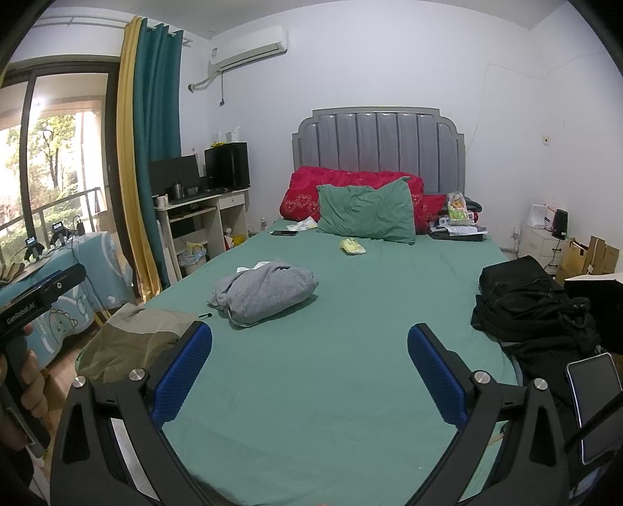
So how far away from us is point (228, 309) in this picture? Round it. 0.7 meters.
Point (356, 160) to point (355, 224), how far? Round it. 0.8 meters.
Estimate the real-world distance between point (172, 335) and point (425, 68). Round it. 2.3 meters.
